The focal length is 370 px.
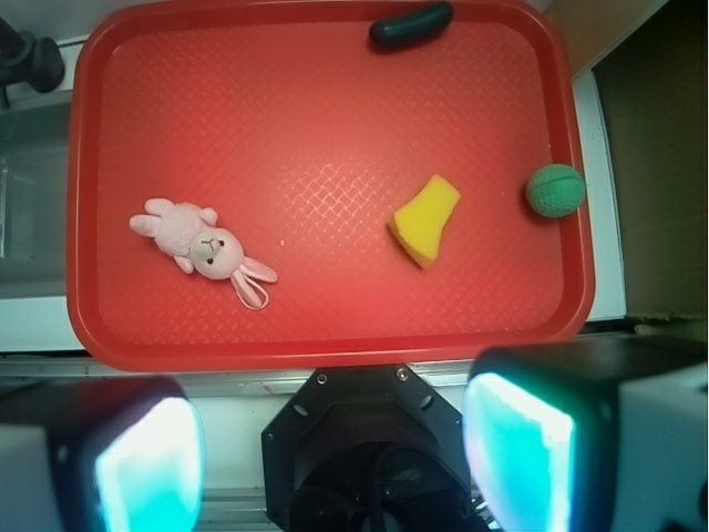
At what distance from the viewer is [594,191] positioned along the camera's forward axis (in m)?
0.313

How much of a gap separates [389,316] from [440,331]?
1.73 inches

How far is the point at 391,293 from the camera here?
29.9 centimetres

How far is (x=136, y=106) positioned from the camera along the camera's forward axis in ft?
0.998

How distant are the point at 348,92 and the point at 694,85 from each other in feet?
0.855

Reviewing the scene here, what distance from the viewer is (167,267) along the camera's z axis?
296mm

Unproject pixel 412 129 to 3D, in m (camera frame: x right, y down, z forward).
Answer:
(0.065, -0.121, 0.309)

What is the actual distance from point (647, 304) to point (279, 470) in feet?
1.069

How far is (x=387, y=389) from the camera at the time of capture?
277mm

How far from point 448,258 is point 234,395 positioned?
20.7cm

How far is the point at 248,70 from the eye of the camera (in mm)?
308

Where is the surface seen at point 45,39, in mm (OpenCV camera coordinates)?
(-264, -211, 295)

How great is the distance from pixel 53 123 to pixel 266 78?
194mm

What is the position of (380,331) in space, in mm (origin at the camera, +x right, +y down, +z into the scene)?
(36, 49, 297)

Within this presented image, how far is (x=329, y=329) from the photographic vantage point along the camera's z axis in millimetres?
296

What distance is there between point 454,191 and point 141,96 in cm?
27.6

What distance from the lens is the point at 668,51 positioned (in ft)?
0.781

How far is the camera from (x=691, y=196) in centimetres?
24.0
